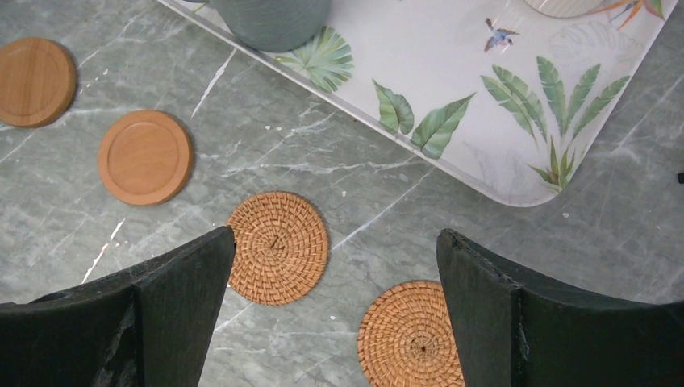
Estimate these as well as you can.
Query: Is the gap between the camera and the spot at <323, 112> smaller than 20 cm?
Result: No.
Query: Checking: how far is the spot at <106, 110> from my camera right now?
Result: 33.5 cm.
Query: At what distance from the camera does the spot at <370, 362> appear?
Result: 29.3 cm.
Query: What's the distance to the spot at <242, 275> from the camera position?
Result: 30.7 cm.
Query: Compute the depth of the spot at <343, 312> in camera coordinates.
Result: 30.3 cm.
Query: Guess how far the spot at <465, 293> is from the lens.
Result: 11.2 cm.
